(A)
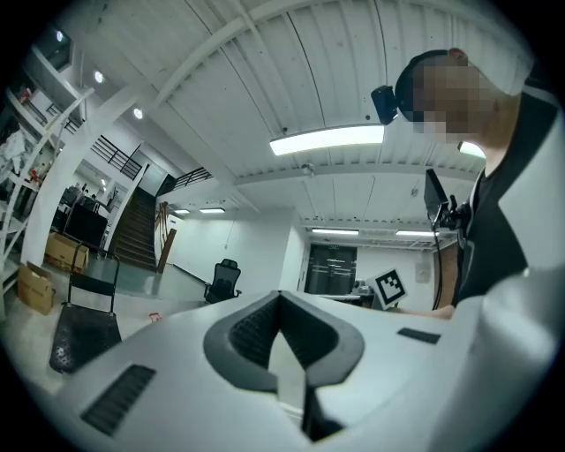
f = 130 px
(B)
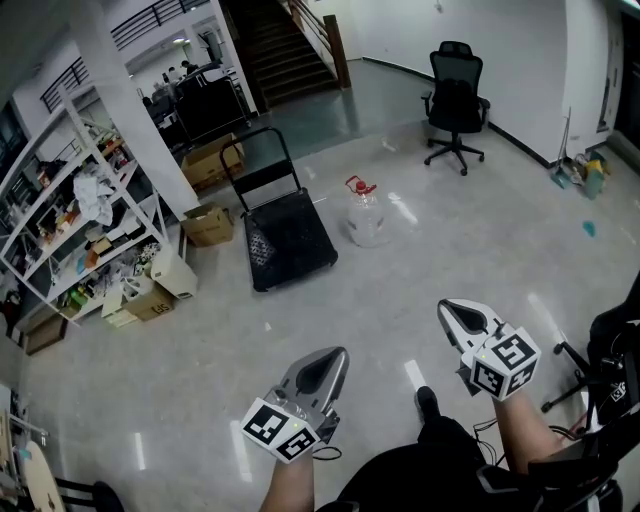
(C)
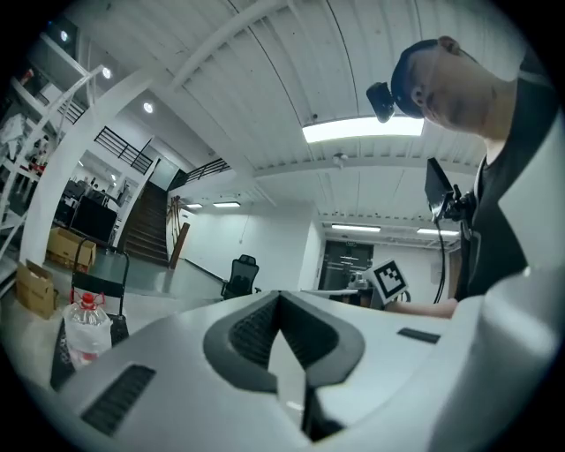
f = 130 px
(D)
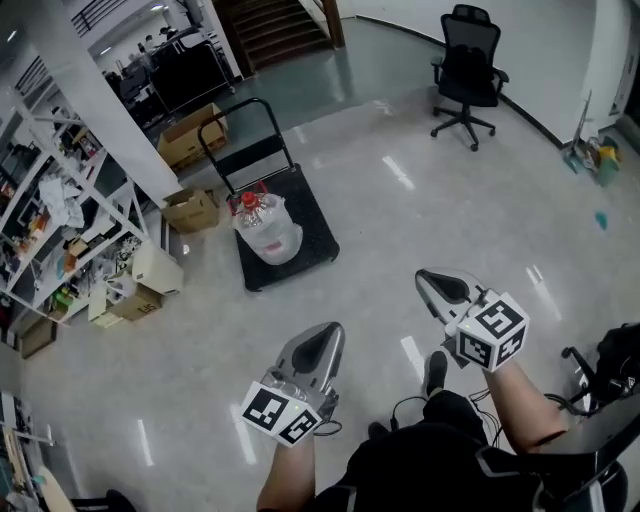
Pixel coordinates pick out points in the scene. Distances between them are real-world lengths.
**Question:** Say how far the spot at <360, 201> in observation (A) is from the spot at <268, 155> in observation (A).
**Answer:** 2.09 m.

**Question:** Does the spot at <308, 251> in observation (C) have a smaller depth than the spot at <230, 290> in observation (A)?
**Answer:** No.

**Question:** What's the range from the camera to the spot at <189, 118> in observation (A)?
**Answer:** 1.47 m.

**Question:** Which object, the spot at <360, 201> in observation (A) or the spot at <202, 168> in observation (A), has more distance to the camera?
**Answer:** The spot at <202, 168> in observation (A).

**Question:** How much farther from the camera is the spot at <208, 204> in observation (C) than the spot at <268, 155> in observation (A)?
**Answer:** 3.23 m.

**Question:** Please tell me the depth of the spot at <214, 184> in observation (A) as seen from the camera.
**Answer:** 3.05 m.

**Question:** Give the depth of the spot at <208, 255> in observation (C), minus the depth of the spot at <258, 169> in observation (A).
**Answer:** 1.77 m.

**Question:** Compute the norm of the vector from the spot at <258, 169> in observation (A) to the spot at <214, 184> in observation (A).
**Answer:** 1.37 m.

